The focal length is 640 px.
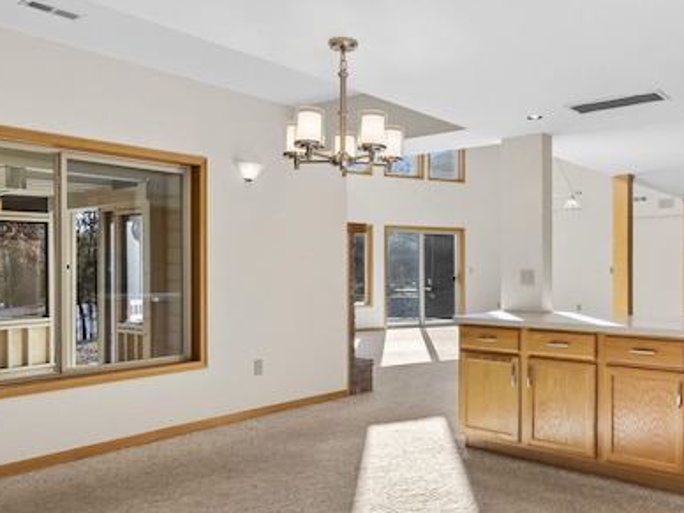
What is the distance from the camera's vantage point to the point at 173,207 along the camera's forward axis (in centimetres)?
504

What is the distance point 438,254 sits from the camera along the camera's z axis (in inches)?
478

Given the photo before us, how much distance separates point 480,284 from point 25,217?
924 centimetres

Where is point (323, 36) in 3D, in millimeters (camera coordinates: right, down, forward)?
(-76, -1028, 3049)

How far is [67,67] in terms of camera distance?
14.0ft

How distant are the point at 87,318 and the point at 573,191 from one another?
32.7 feet

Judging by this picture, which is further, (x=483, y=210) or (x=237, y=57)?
(x=483, y=210)

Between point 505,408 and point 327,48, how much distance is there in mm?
2404

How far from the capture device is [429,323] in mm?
12066

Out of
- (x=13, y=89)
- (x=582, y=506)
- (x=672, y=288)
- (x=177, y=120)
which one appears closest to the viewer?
(x=582, y=506)

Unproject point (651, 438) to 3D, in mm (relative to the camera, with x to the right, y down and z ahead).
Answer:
(1685, 991, 3274)

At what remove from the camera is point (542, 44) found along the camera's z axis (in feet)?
9.86

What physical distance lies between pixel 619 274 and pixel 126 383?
5.03m

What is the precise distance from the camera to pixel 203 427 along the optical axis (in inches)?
194

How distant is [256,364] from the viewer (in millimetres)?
5286

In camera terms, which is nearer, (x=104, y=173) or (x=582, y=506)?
(x=582, y=506)

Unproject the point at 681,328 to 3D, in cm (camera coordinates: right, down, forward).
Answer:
(184, 39, 325)

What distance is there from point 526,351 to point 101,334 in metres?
2.87

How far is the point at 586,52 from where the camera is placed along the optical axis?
3063 millimetres

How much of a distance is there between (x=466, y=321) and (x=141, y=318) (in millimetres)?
2358

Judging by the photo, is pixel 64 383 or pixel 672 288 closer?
pixel 64 383

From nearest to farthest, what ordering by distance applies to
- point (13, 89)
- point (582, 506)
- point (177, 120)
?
point (582, 506)
point (13, 89)
point (177, 120)

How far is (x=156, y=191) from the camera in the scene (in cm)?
497
